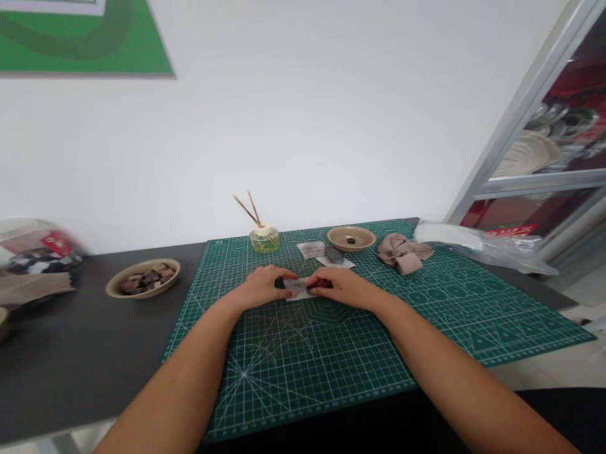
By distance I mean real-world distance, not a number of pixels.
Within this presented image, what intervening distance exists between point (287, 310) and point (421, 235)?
1.343 ft

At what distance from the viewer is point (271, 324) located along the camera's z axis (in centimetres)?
30.6

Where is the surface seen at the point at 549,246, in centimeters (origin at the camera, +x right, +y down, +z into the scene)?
(116.5, 12.4, 92.8)

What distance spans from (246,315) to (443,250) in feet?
1.538

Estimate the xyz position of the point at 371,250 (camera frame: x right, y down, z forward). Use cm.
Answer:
(16.6, 7.6, 47.5)

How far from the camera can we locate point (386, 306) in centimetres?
27.3

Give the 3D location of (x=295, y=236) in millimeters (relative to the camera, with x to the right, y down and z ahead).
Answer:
(-20, 36, 551)

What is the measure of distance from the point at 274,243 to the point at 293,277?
13.9cm

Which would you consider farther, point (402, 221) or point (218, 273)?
point (402, 221)

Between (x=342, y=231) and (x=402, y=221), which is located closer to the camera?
(x=342, y=231)

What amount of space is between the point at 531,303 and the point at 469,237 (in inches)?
7.27

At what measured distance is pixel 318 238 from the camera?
53.7 centimetres

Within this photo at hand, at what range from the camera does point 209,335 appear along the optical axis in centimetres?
23.5

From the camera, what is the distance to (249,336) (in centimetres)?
28.8

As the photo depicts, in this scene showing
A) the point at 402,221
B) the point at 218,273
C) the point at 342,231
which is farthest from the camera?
the point at 402,221

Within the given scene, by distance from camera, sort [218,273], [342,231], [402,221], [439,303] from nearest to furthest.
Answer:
[439,303], [218,273], [342,231], [402,221]

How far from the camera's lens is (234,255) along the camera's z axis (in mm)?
476

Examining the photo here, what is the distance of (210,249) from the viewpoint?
0.499 m

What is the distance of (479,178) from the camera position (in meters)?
0.566

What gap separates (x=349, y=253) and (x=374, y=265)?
0.214 ft

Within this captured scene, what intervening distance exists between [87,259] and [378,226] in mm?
778

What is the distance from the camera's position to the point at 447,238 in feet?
1.505
